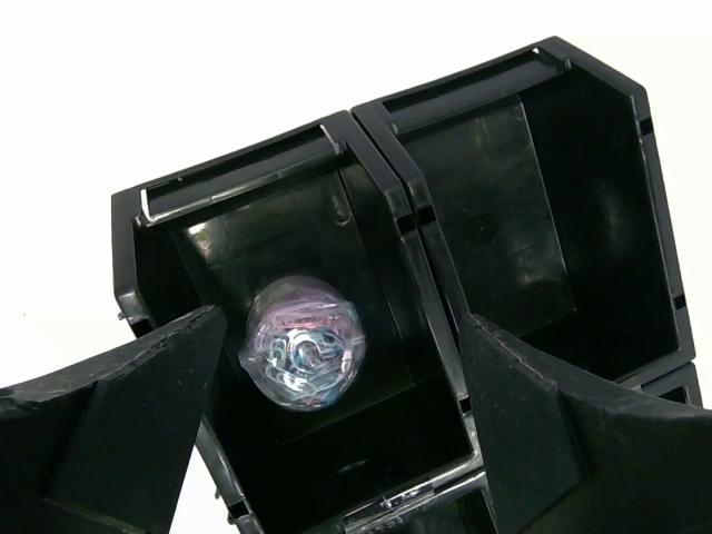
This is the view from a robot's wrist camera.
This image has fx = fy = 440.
required jaw opening for the glittery silver roll	61 mm
